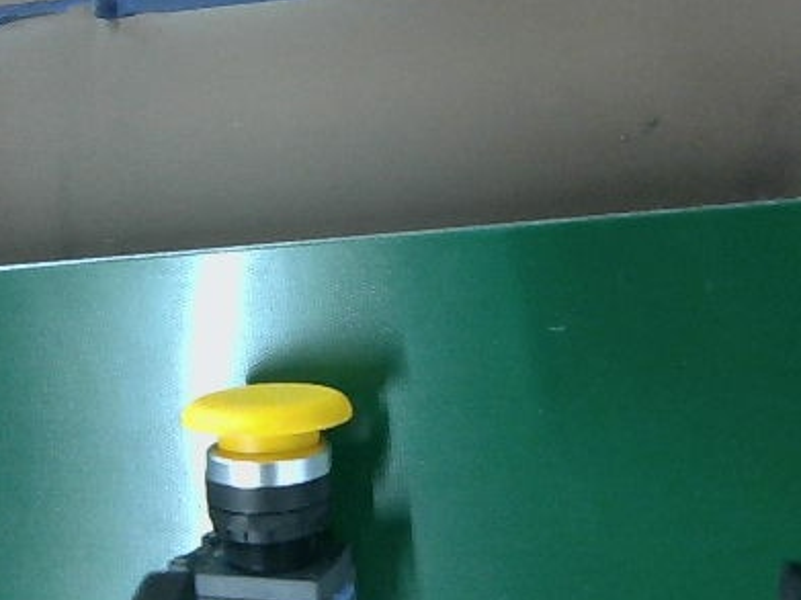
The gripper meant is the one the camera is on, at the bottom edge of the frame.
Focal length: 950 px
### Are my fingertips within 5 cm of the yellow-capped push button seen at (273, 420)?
No.

